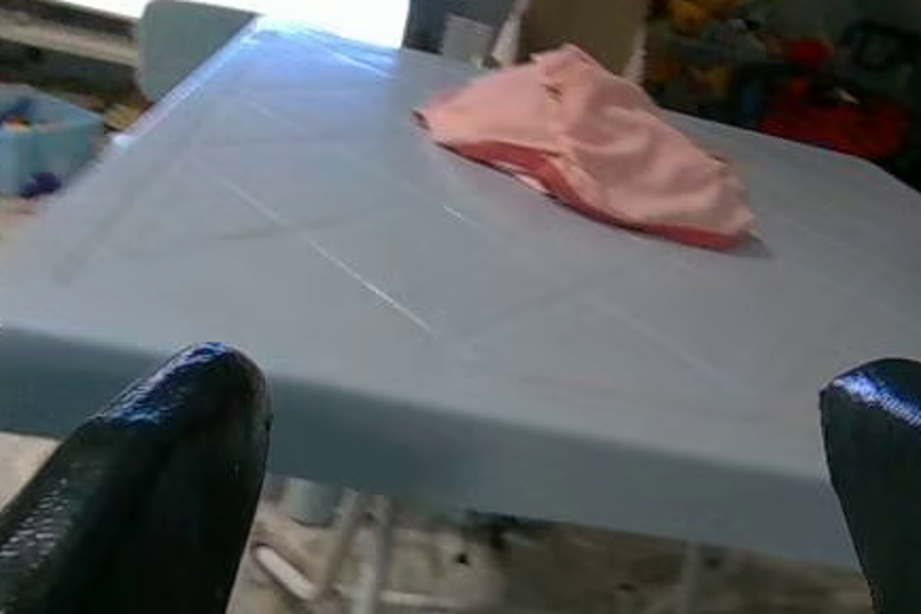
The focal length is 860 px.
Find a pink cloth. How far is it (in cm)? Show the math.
Pixel: (554, 120)
Endpoints: (478, 81), (751, 213)
Span in pixels = √((751 - 478)² + (213 - 81)²) = 303 px
Real span ≈ 20.8 cm
Depth = focal length · real span / span in pixels = 860 · 20.8 / 303 = 59.0 cm
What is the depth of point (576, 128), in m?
0.532
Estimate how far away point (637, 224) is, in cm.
49.7
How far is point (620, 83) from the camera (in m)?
0.557
